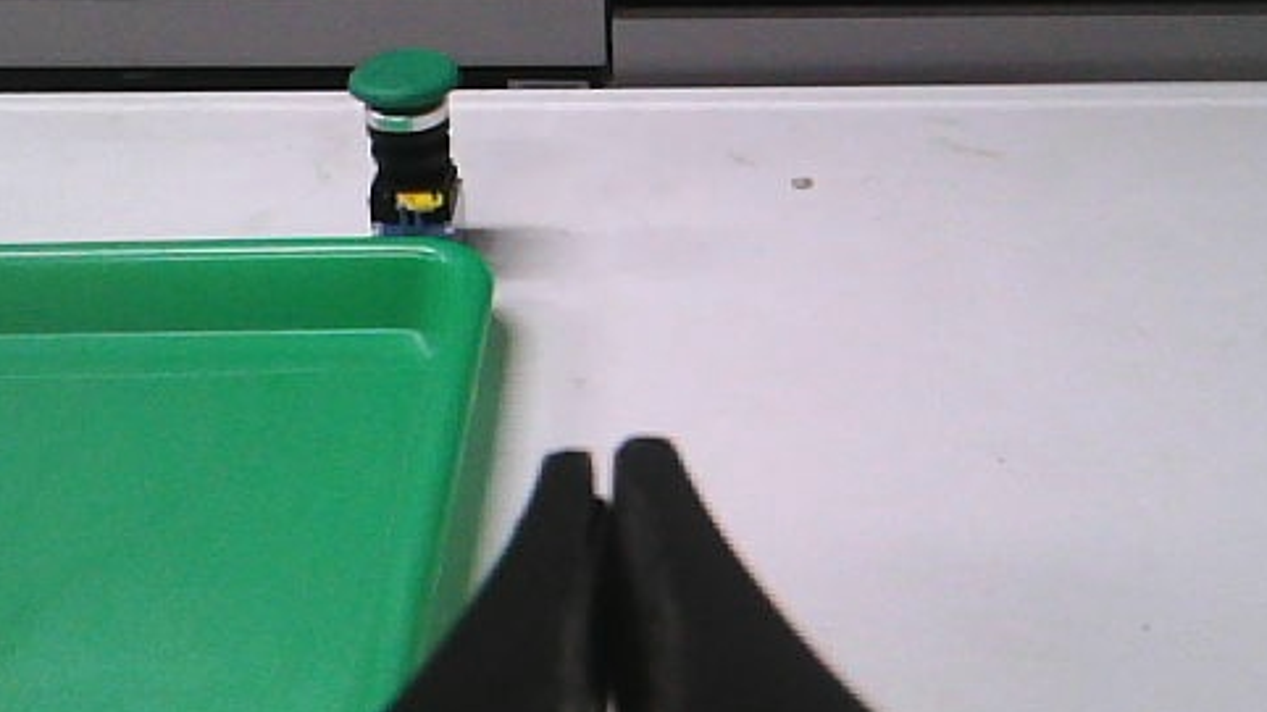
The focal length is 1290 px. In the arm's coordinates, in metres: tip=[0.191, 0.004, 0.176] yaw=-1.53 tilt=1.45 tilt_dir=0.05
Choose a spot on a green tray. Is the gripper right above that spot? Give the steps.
Green tray: pixel (109, 503)
Spot straight below the gripper: below the picture
Gap right in the picture ≈ -0.152 m
Gap up in the picture ≈ 0.200 m
Picture right, in the arm's axes = (cos(yaw), sin(yaw)) = (cos(-1.53), sin(-1.53)) = (0.041, -0.999)
Picture up, in the arm's axes = (-sin(yaw), cos(yaw)) = (0.999, 0.041)
Move = gap right × picture right + gap up × picture up = -0.152 × (0.041, -0.999) + 0.200 × (0.999, 0.041) = (0.194, 0.160) m
Goal = tip + move = (0.191, 0.004) + (0.194, 0.160) = (0.385, 0.164) m
Distance to move = √(0.194² + 0.160²) = 0.251 m
Lined up (within 0.02 m)? 0.251 ≥ 0.02, so no
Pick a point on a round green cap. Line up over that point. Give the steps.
Round green cap: pixel (400, 82)
Spot straight below the gripper: below the picture
Gap right in the picture ≈ -0.075 m
Gap up in the picture ≈ 0.315 m
Picture right, in the arm's axes = (cos(yaw), sin(yaw)) = (cos(-1.53), sin(-1.53)) = (0.041, -0.999)
Picture up, in the arm's axes = (-sin(yaw), cos(yaw)) = (0.999, 0.041)
Move = gap right × picture right + gap up × picture up = -0.075 × (0.041, -0.999) + 0.315 × (0.999, 0.041) = (0.312, 0.088) m
Goal = tip + move = (0.191, 0.004) + (0.312, 0.088) = (0.503, 0.092) m
Distance to move = √(0.312² + 0.088²) = 0.324 m
Lined up before the move (within 0.02 m)? 0.324 ≥ 0.02, so no
